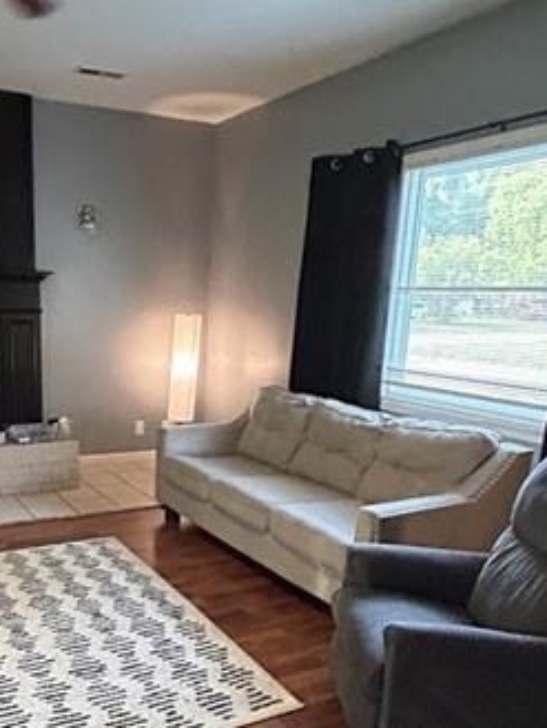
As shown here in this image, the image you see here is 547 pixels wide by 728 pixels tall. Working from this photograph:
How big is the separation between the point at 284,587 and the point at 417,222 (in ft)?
7.37

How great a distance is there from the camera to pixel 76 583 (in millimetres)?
2946

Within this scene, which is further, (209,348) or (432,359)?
(209,348)

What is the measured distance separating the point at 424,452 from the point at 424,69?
210cm

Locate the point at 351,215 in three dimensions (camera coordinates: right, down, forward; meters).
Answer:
(0.39, -0.82, 4.32)

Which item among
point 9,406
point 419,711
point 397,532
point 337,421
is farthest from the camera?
point 9,406

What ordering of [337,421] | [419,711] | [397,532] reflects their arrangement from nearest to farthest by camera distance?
[419,711] < [397,532] < [337,421]

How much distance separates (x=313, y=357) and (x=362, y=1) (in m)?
1.90

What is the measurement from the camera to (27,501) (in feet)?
13.5

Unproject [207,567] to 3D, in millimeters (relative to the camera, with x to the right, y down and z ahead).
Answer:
(-362, 1084, 3315)

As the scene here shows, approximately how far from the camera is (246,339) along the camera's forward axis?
5.29 m

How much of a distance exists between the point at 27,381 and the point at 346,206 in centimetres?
252

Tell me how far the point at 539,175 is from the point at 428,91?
2.62 ft

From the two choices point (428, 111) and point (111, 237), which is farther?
point (111, 237)

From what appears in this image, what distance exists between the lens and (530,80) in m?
3.54

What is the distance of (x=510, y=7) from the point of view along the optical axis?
3628 mm

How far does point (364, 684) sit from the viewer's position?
188 centimetres

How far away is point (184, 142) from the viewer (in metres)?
5.51

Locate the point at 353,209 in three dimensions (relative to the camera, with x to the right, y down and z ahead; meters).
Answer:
(0.40, -0.86, 4.31)

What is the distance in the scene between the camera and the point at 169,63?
4.23 metres

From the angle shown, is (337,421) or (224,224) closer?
(337,421)

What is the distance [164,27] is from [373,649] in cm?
323

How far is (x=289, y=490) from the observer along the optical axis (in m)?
3.41
